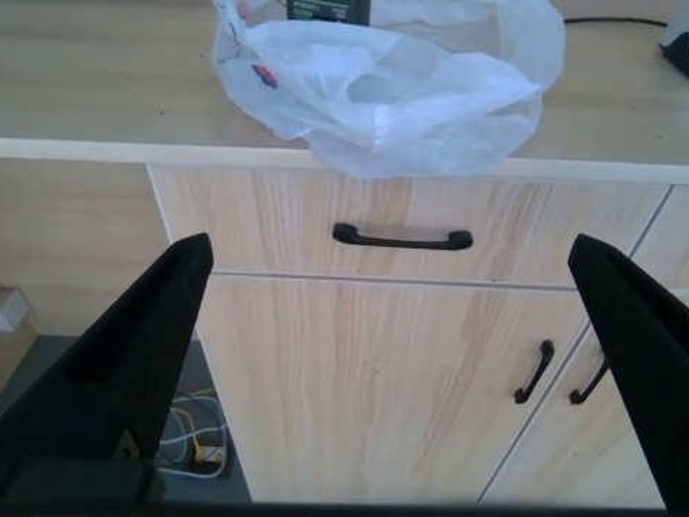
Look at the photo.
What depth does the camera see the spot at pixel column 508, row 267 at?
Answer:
0.459 meters
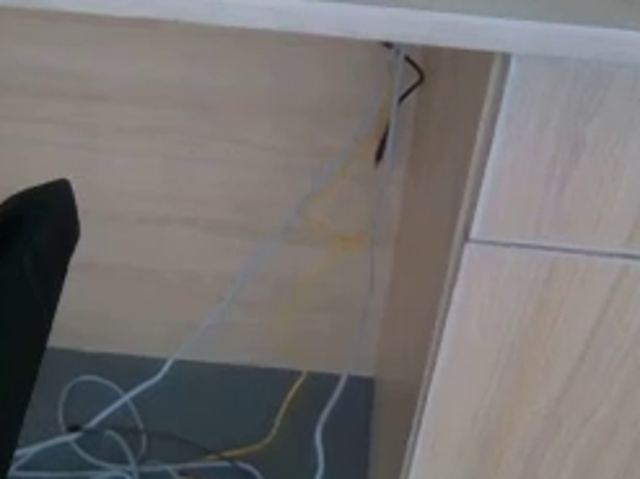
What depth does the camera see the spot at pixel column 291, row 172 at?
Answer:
1.041 meters
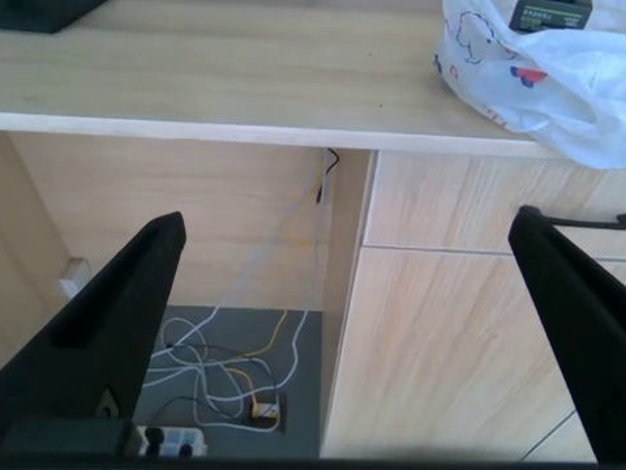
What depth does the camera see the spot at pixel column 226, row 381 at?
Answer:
1.148 meters
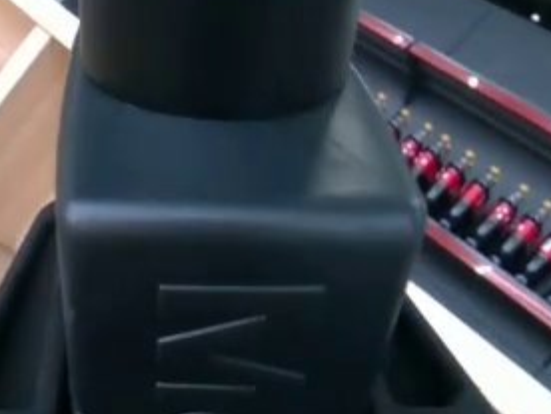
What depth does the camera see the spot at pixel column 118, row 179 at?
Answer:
0.061 meters
